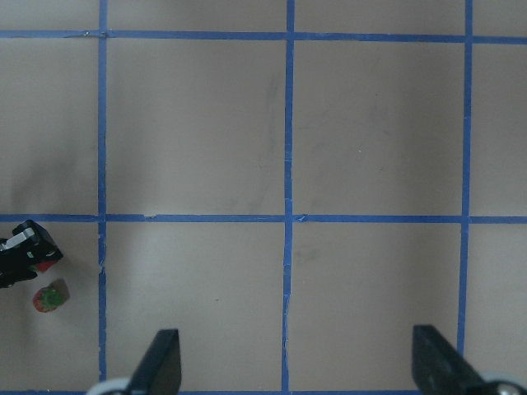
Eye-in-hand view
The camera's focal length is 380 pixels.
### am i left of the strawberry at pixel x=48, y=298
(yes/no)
no

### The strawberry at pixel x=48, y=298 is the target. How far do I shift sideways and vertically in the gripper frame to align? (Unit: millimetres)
Go 285 mm left and 99 mm down.

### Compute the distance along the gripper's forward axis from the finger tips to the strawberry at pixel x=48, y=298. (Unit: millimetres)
That'd be 304 mm.

